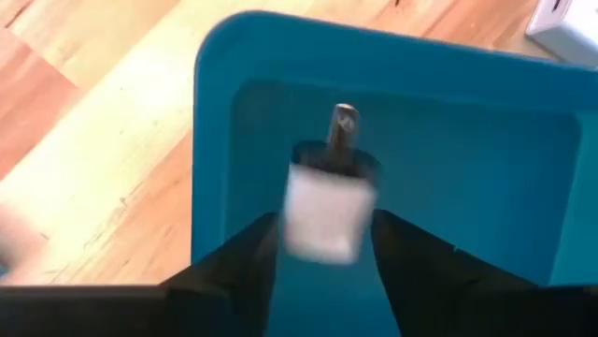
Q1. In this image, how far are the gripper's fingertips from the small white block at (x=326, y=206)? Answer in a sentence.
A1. Distance is 1.5cm.

